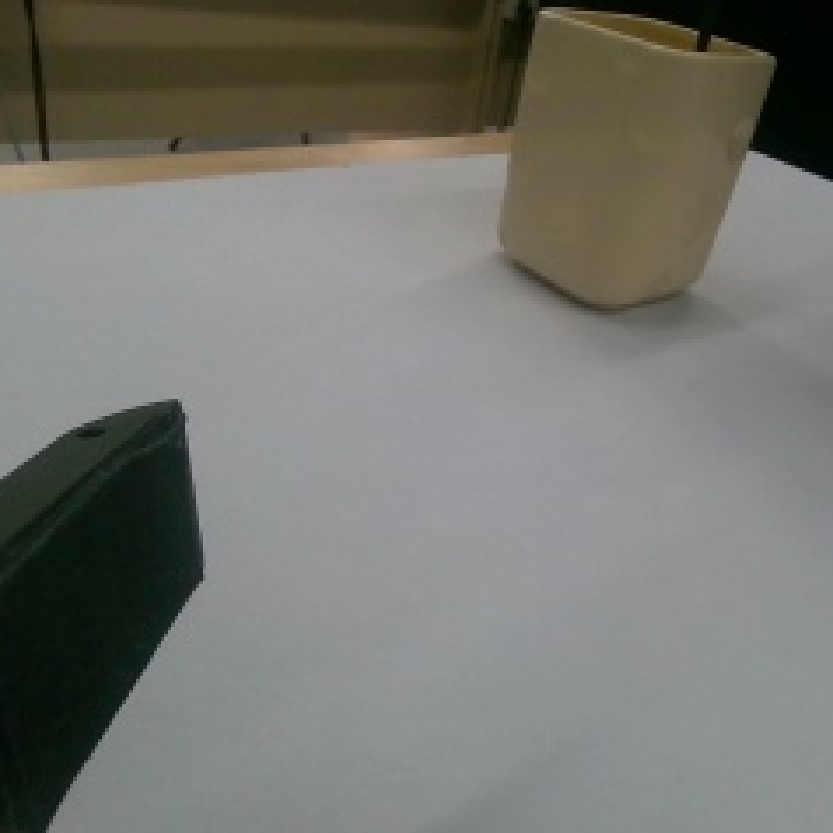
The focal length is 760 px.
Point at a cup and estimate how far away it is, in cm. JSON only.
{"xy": [638, 110], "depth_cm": 29.1}
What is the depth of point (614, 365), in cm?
30.8
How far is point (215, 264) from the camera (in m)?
0.320
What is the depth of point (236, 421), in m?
0.237
